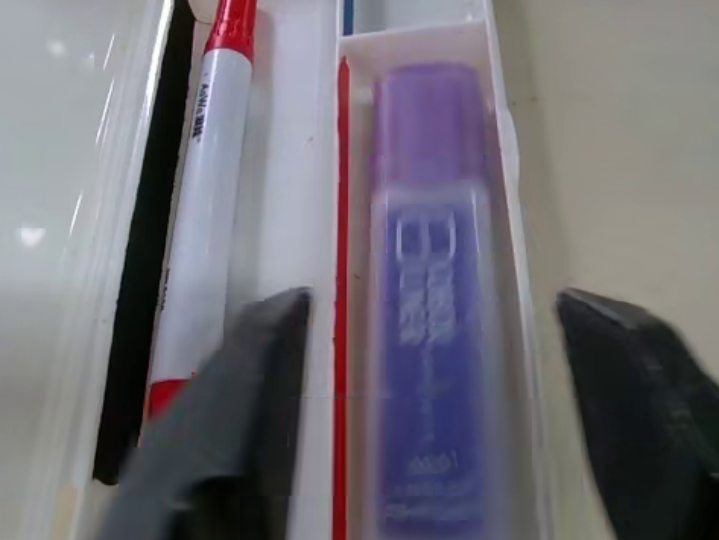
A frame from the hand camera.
How far does the spot at 348,391 sit from the spot at 604,452?
(A) 7.6 cm (B) 4.9 cm
B

How far into the scene is the spot at 323,486, counting from the camera?
(A) 4.7 cm (B) 7.6 cm (C) 12.1 cm
C

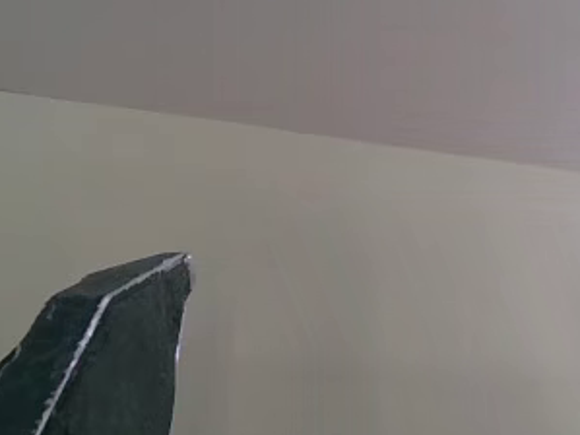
How far does the spot at 571,199 sit from the spot at 414,377?
(A) 8.3 cm (B) 36.6 cm (C) 13.6 cm (D) 22.3 cm
A

How far into the scene is the spot at 571,199, counting from the camera?
(A) 9.1 cm (B) 19.7 cm
B

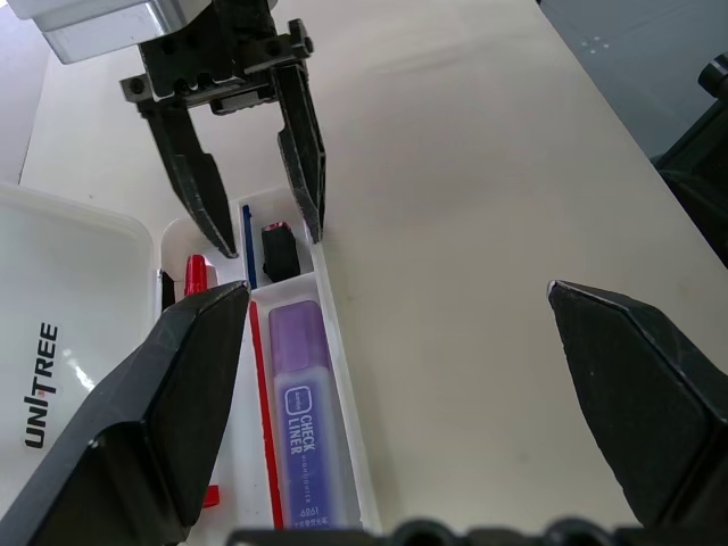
How far does the spot at 197,176 sit from the spot at 295,275?
(A) 1.6 cm (B) 3.3 cm (C) 6.8 cm (D) 13.8 cm
C

How far into the scene is the spot at 684,509, counting from the camera?
(A) 2.9 cm (B) 6.4 cm (C) 14.0 cm
B

